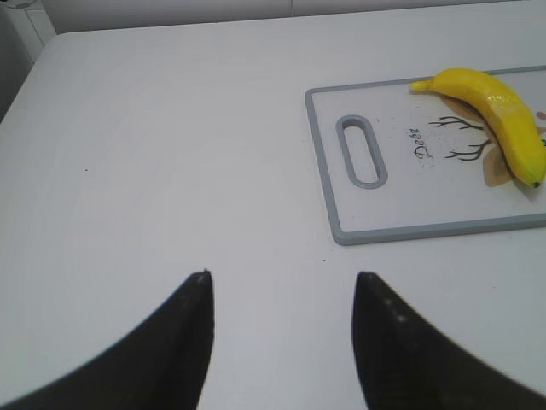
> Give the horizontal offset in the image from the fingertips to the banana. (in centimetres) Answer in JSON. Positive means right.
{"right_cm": 23.4}
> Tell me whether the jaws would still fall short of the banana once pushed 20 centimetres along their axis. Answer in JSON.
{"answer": true}
